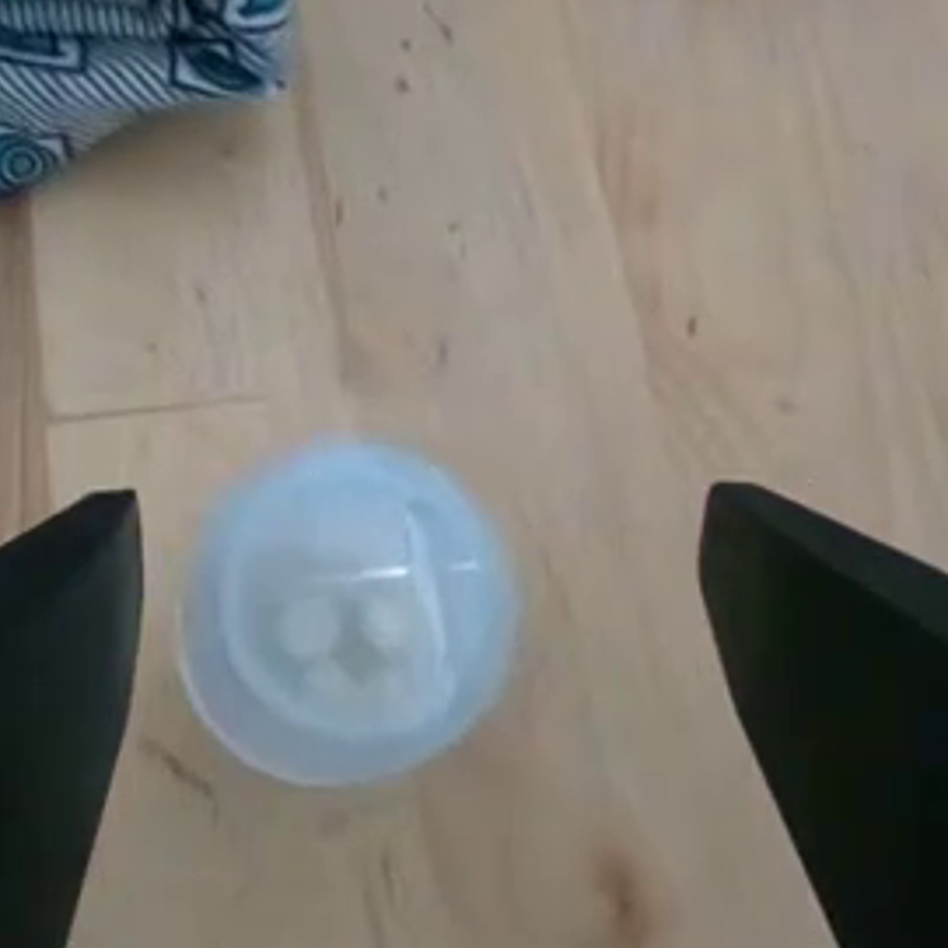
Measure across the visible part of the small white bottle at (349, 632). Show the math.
True size ≈ 3.1 cm
Opposite edges: (349, 442), (349, 785)
Size in the image = 785 − 442 = 343 px
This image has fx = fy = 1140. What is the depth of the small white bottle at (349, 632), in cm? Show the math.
Depth = focal length × true size / size in the image = 1140 × 3.1 / 343 = 10.3 cm
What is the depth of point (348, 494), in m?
0.11
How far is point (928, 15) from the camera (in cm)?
20.5
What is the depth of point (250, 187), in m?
0.18
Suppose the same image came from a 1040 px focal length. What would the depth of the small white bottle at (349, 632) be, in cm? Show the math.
Depth = focal length × true size / size in the image = 1040 × 3.1 / 343 = 9.4 cm
